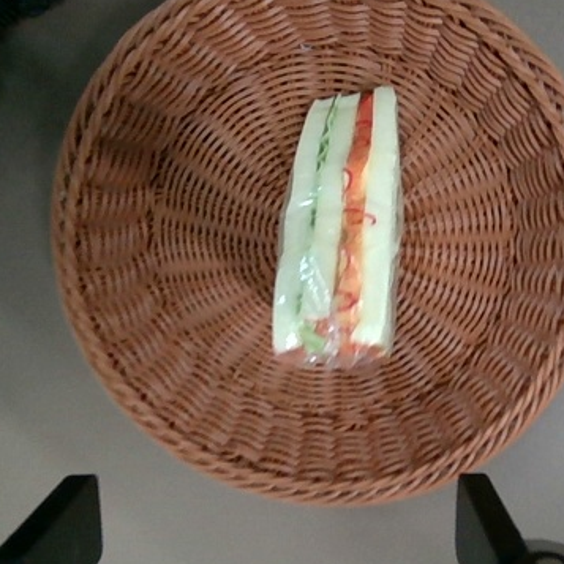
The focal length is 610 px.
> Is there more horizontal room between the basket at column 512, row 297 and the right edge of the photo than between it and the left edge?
no
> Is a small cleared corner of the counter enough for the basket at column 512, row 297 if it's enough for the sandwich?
no
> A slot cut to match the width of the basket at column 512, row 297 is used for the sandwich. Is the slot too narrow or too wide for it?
too wide
